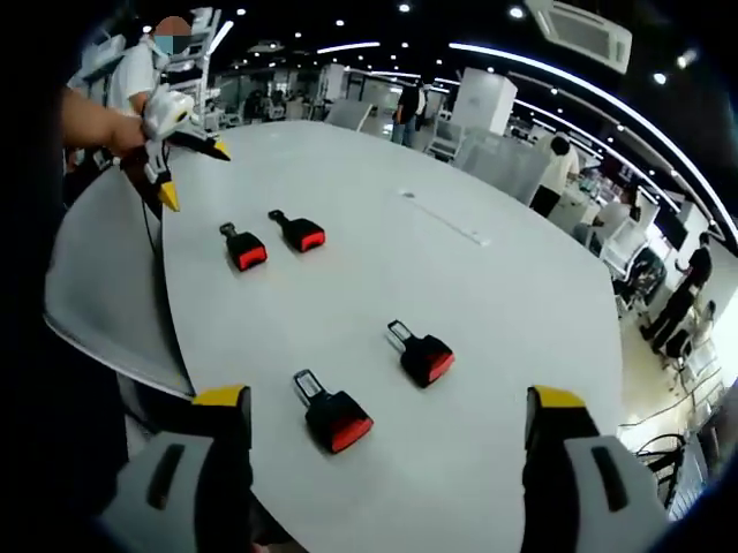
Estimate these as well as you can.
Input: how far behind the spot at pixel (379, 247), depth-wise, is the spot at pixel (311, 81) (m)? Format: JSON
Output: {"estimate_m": 3.742}
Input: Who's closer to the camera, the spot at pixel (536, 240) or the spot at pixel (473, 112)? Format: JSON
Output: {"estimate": "spot at pixel (536, 240)"}
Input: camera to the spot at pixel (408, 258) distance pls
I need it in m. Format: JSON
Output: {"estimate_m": 0.412}
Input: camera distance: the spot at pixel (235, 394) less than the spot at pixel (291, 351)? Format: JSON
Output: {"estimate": true}
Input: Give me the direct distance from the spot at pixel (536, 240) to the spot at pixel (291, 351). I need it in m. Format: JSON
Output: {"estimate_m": 0.700}
